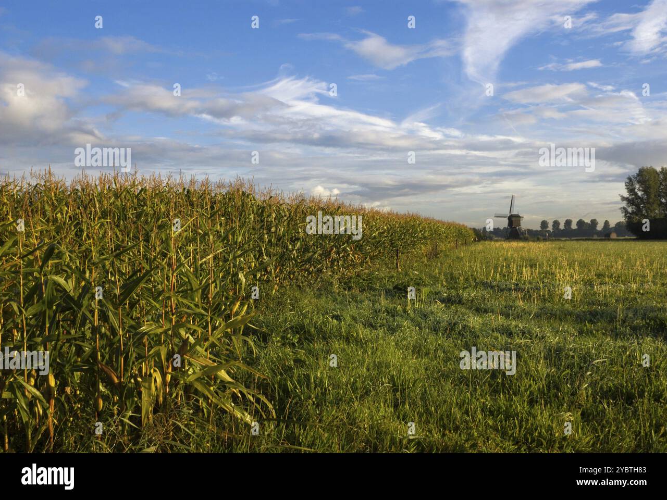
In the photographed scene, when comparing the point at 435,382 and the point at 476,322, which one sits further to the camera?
the point at 476,322

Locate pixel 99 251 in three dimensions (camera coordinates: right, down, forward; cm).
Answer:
(-229, 1, 435)

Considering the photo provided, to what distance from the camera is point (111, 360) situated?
3.48m

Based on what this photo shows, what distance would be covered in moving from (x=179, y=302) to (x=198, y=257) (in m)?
0.43

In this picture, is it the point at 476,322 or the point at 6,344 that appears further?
the point at 476,322

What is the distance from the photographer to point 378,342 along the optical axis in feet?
19.9

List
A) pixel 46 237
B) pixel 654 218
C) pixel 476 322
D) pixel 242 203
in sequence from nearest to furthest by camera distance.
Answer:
pixel 46 237
pixel 476 322
pixel 242 203
pixel 654 218

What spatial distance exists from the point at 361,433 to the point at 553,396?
2.32 metres

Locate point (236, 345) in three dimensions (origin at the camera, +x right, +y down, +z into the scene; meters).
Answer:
(-0.82, 0.81, 3.76)

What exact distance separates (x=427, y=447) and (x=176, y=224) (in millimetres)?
2921

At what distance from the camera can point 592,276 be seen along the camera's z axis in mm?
15395

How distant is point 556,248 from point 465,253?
1222cm

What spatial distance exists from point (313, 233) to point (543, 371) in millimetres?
7689

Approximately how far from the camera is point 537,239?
7027 cm

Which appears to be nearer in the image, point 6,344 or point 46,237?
point 6,344

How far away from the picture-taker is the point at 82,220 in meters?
6.01

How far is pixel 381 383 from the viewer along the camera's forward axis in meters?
4.76

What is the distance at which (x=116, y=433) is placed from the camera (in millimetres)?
3387

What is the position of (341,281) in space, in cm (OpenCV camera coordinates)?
(23, 90, 1266)

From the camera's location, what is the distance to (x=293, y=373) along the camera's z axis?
4.92 m

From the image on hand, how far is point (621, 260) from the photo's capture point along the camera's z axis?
22.1 metres

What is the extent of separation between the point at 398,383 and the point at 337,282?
7.60 m

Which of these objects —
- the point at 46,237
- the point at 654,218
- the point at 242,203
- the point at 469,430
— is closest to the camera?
the point at 469,430
